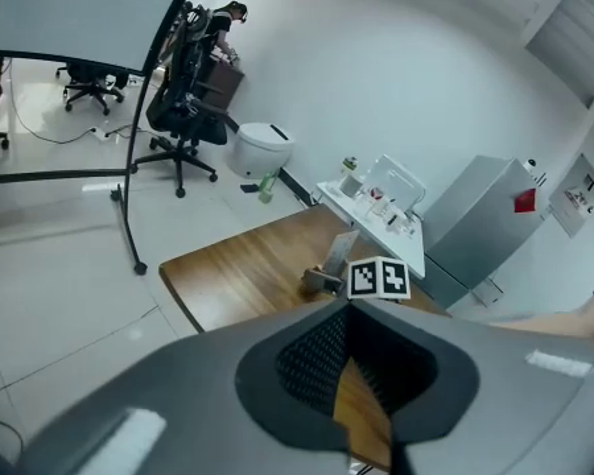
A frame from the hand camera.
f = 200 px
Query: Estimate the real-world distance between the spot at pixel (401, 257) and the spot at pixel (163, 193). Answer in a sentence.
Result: Between the spot at pixel (401, 257) and the spot at pixel (163, 193), the distance is 156.6 cm.
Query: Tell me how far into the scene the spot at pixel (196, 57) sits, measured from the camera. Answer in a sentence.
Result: The range from the camera to the spot at pixel (196, 57) is 92.4 cm.
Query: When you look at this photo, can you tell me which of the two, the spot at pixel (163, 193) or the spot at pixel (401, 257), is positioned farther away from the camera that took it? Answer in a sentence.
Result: Looking at the spot at pixel (163, 193) and the spot at pixel (401, 257), the one further back is the spot at pixel (163, 193).
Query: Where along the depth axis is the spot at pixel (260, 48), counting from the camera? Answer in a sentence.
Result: Looking through the camera, the spot at pixel (260, 48) is about 190.3 cm away.
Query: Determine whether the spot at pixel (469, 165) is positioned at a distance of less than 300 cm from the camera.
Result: Yep
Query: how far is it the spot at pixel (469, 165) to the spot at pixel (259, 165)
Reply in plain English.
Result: Straight-line distance, the spot at pixel (469, 165) to the spot at pixel (259, 165): 188.7 cm.
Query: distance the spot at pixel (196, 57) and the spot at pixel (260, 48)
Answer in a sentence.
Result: The spot at pixel (196, 57) and the spot at pixel (260, 48) sit about 161.0 cm from each other.
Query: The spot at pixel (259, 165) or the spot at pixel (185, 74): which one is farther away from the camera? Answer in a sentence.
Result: Checking the spot at pixel (259, 165) against the spot at pixel (185, 74), the farther from the camera turns out to be the spot at pixel (259, 165).
